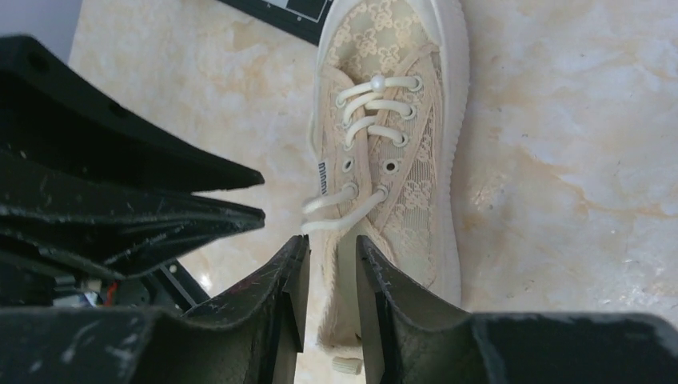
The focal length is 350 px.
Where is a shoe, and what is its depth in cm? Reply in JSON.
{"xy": [392, 71], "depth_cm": 20.3}
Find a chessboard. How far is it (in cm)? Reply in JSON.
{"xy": [297, 16], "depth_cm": 26.4}
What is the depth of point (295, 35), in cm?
26.6
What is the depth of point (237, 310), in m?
0.071
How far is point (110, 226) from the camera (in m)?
0.167
